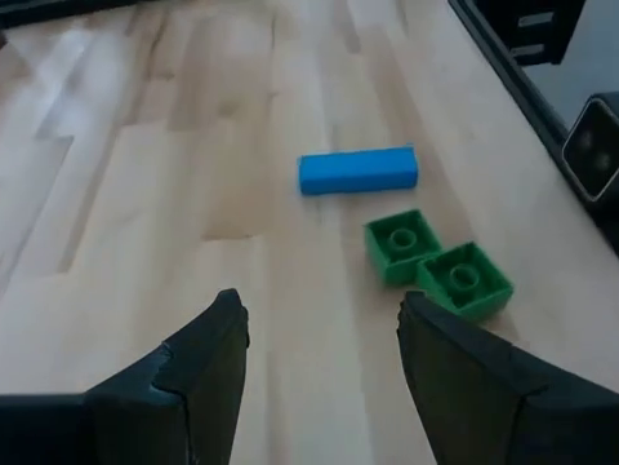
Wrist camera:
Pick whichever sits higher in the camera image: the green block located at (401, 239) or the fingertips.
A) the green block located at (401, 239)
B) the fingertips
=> A
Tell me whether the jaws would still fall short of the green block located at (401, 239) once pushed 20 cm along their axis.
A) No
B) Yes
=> A
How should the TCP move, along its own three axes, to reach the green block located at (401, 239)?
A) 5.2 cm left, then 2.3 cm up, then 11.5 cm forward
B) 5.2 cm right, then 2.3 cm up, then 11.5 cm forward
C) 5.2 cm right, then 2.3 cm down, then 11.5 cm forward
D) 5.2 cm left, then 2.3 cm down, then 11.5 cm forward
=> C
